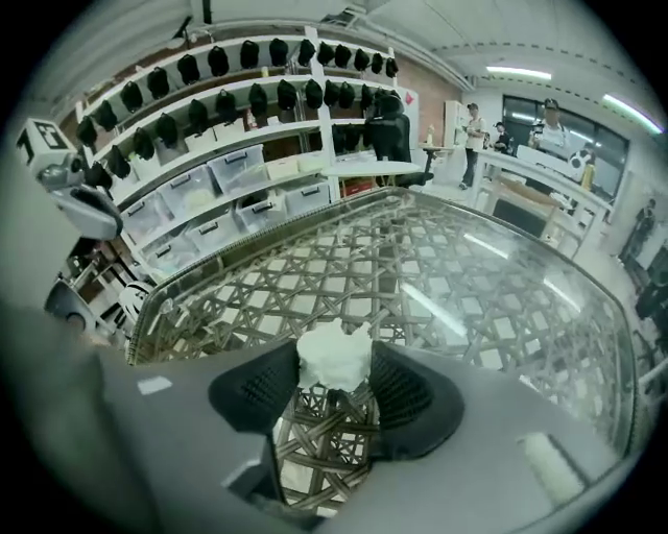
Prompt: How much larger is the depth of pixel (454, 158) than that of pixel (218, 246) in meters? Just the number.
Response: 1.11

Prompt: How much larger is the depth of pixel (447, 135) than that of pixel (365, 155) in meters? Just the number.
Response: 0.86

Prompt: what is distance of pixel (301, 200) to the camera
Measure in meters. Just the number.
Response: 1.35

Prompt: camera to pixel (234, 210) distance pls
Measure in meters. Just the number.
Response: 1.20

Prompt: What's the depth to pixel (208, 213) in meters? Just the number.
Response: 1.19

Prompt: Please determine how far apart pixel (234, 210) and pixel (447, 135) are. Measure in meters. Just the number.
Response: 4.28

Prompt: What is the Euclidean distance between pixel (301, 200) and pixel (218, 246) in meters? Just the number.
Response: 0.86

